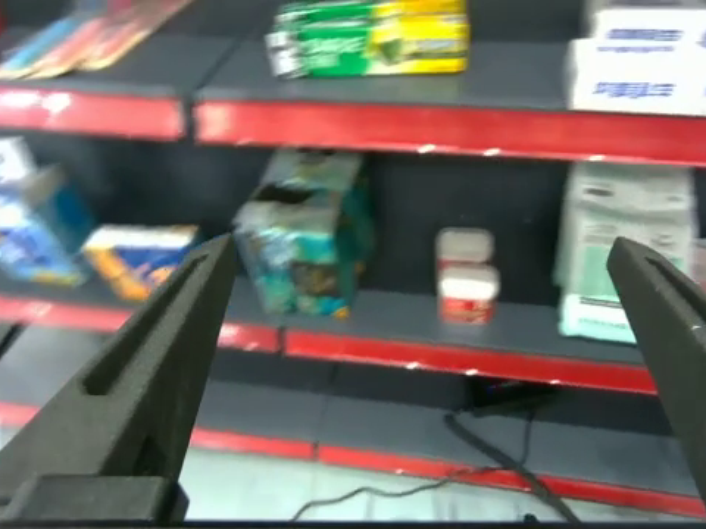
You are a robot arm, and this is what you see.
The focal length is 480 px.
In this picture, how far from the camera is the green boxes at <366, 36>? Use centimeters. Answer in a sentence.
I'd estimate 46.3 centimetres.
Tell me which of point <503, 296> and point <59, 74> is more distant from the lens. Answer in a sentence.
Point <503, 296> is farther.
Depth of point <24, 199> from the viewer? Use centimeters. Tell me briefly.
73.4 centimetres, roughly.
